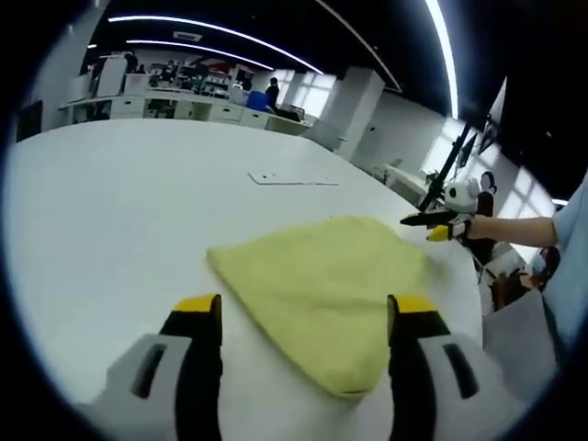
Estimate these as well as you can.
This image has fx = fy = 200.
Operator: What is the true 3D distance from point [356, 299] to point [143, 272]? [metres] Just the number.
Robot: 0.24
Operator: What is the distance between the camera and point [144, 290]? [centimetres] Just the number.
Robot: 12
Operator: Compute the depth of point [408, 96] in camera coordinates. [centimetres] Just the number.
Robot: 389
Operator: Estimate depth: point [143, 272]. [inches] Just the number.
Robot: 5
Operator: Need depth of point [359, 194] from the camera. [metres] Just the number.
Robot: 0.59
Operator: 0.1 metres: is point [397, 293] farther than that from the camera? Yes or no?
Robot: yes
